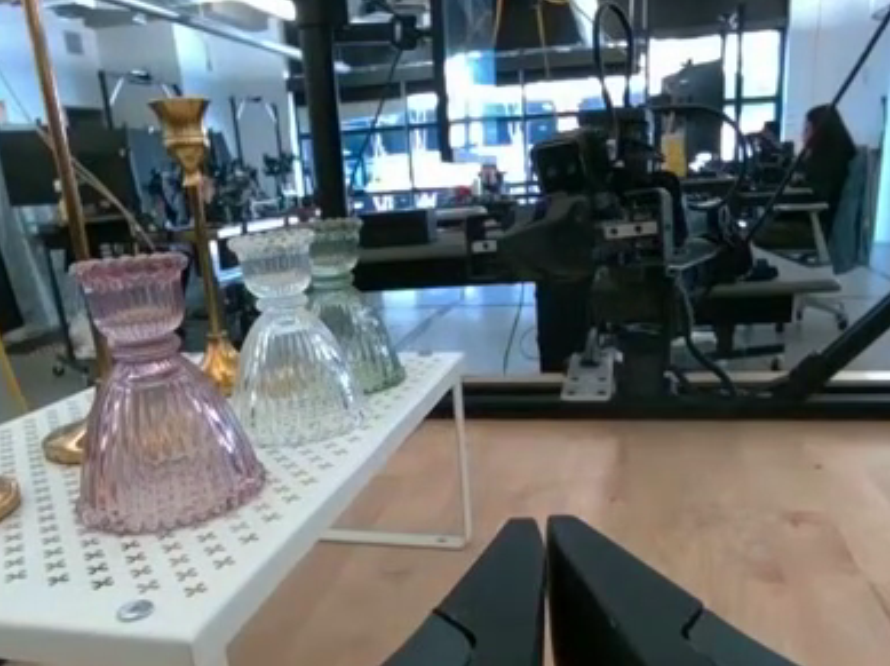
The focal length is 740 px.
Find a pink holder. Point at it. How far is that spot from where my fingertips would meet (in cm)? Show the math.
Where the fingertips would meet: at (534, 541), depth ≈ 11.0 cm
Pink holder: at (156, 406), depth ≈ 26.0 cm
Forward = object depth - fingertip depth = 26.0 - 11.0 = 15.0 cm
Right of the fingertips ≈ -11.9 cm
Down from the fingertips ≈ -2.1 cm
Straight-line distance = √(forward² + right² + down²) = √(15.0² + (-11.9)² + (-2.1)²) = 19.3 cm
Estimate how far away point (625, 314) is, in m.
0.739
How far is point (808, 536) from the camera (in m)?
0.499
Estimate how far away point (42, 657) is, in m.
0.204
